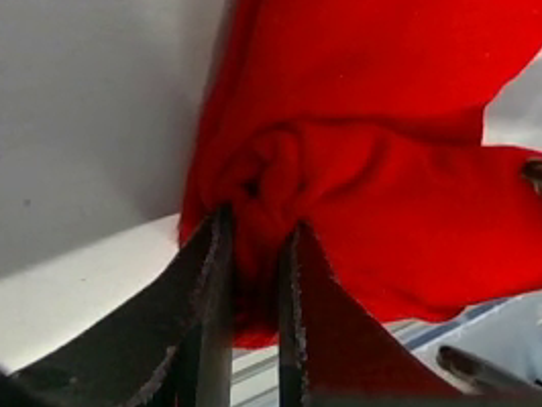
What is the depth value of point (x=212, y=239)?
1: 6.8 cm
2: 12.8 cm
2
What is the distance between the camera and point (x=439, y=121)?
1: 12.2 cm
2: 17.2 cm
2
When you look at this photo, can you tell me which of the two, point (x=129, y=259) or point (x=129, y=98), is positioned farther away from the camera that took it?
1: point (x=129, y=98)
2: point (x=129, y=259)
2
